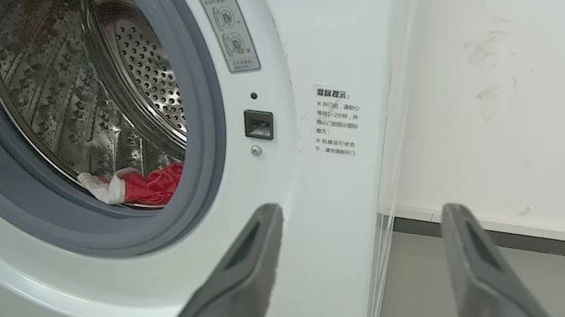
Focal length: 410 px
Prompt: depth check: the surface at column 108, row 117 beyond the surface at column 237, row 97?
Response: yes

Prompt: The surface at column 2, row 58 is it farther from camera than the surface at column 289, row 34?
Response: yes

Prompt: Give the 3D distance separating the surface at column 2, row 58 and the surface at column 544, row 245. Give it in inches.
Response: 43.1

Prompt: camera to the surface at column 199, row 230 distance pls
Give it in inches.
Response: 15.8

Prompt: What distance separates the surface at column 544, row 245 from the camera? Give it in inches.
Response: 33.9

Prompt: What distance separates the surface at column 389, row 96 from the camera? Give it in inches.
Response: 10.7

